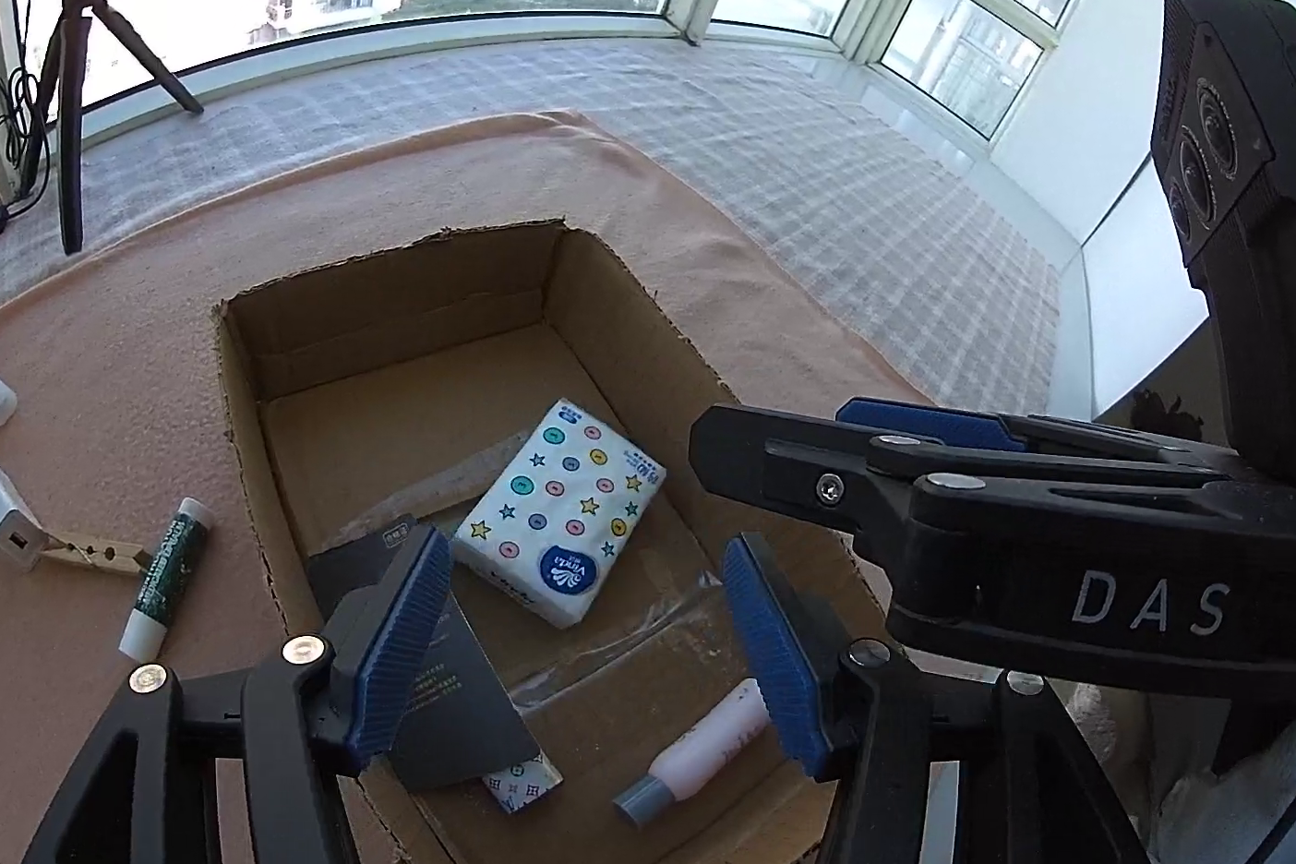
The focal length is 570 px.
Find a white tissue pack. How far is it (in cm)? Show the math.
Position in the image: (561, 511)
Edge pixels: (502, 472), (621, 551)
Apparent size = sqrt((621 - 502)^2 + (551 - 472)^2) = 143 px
Actual size ≈ 5.3 cm
Distance = focal length * actual size / apparent size = 570 * 5.3 / 143 = 21.1 cm
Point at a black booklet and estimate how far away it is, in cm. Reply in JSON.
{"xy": [447, 699], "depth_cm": 16.4}
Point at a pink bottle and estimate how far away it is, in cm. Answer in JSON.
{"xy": [699, 754], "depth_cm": 16.4}
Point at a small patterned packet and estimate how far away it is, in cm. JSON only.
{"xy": [524, 784], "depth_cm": 15.1}
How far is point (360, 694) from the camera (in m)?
0.068
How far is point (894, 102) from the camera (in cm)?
100.5
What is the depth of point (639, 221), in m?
0.389
